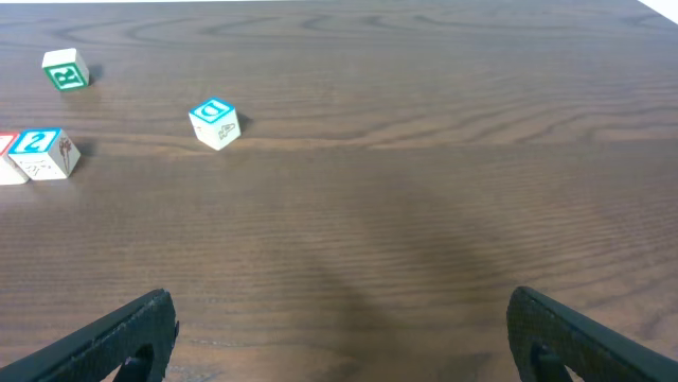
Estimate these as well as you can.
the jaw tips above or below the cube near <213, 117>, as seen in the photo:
below
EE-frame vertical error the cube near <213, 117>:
0.2 in up
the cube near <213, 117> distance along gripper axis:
8.7 in
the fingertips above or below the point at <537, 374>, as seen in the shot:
above
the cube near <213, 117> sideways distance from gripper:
4.2 in left
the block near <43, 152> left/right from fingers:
8.9 in left
